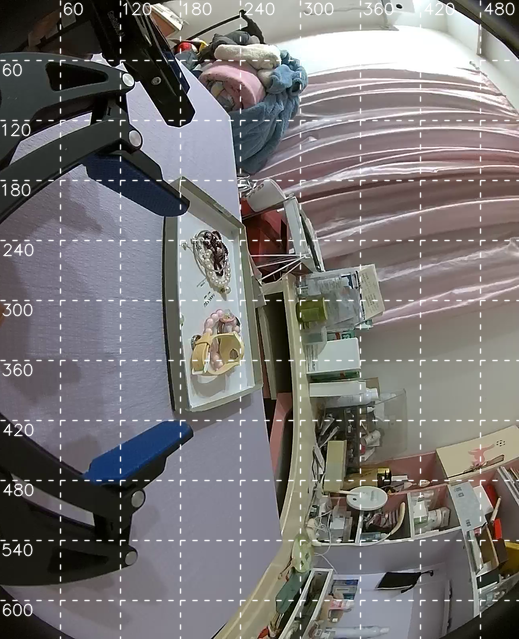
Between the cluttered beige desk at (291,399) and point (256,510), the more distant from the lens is the cluttered beige desk at (291,399).
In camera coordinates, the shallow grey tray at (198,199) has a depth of 0.34 metres.
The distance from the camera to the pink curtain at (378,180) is 0.90 metres.
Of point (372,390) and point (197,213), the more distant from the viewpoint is point (372,390).
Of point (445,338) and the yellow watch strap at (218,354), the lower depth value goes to the yellow watch strap at (218,354).
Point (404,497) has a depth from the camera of 0.68 metres.
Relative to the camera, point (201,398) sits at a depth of 0.30 metres.
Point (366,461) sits 0.94 metres from the camera.
